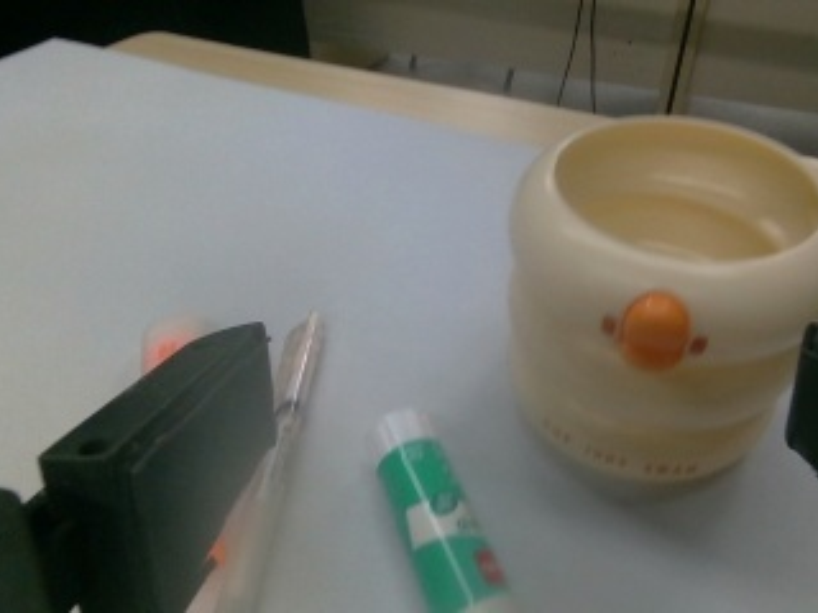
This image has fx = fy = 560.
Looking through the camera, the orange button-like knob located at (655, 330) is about 139 mm away.
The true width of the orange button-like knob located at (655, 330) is 17 mm.
